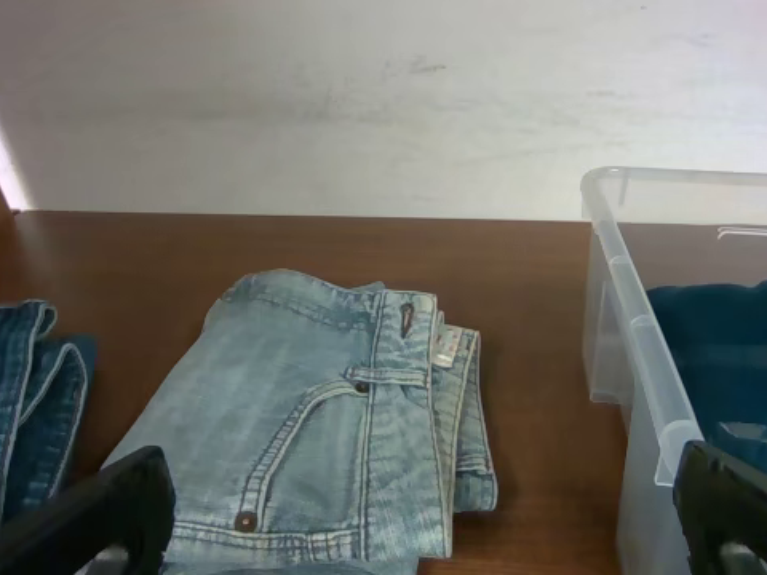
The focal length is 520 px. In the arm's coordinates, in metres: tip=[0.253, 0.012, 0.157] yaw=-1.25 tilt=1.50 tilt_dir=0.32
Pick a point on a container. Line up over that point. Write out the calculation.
Container: at (691, 226)
Where the gripper would land: below the image
Error right in the image ≈ 0.183 m
Error up in the image ≈ 0.269 m
Image right, in the arm's axes = (cos(yaw), sin(yaw)) = (cos(-1.25), sin(-1.25)) = (0.315, -0.949)
Image up, in the arm's axes = (-sin(yaw), cos(yaw)) = (0.949, 0.315)
Move = error right × image right + error up × image up = 0.183 × (0.315, -0.949) + 0.269 × (0.949, 0.315) = (0.313, -0.089) m
Goal = tip + move = (0.253, 0.012) + (0.313, -0.089) = (0.566, -0.077) m
Length of the move = √(0.313² + (-0.089)²) = 0.325 m
Already lined up (within 0.02 m)? 0.325 ≥ 0.02, so no
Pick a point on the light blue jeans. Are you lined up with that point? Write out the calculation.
Light blue jeans: at (307, 417)
Where the gripper would land: below the image
Error right in the image ≈ -0.069 m
Error up in the image ≈ 0.155 m
Image right, in the arm's axes = (cos(yaw), sin(yaw)) = (cos(-1.25), sin(-1.25)) = (0.315, -0.949)
Image up, in the arm's axes = (-sin(yaw), cos(yaw)) = (0.949, 0.315)
Move = error right × image right + error up × image up = -0.069 × (0.315, -0.949) + 0.155 × (0.949, 0.315) = (0.125, 0.114) m
Goal = tip + move = (0.253, 0.012) + (0.125, 0.114) = (0.378, 0.126) m
Length of the move = √(0.125² + 0.114²) = 0.169 m
Lined up (within 0.02 m)? 0.169 ≥ 0.02, so no
